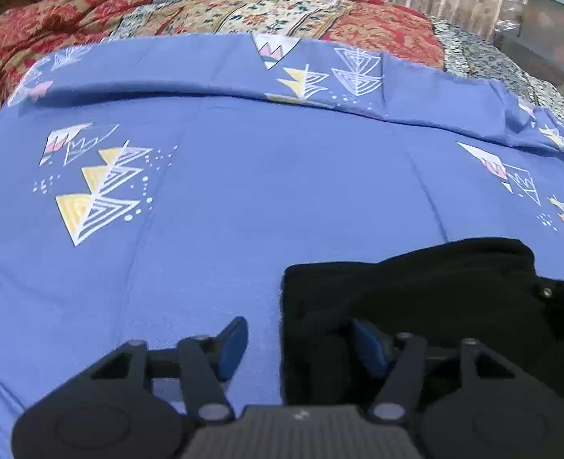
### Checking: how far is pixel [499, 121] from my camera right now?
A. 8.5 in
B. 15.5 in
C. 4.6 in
B

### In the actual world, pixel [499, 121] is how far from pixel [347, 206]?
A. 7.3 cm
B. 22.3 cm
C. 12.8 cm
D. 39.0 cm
D

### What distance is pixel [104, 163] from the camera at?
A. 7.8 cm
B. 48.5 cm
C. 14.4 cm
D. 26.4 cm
D

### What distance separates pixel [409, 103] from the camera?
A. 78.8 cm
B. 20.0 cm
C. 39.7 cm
C

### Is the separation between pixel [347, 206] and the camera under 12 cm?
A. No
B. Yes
A

